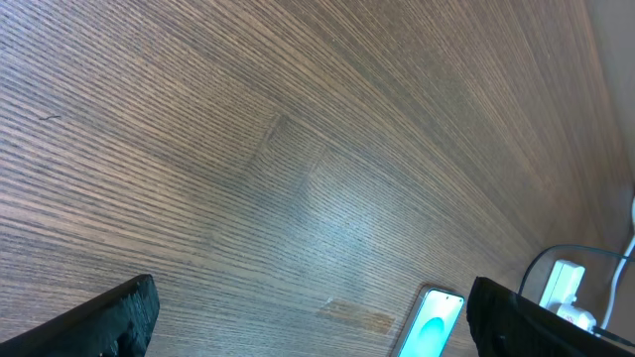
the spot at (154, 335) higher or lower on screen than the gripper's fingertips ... Lower
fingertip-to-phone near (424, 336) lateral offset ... Right 9.9 cm
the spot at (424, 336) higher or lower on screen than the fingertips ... Lower
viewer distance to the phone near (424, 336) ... 29.8 cm
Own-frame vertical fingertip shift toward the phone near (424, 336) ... Down
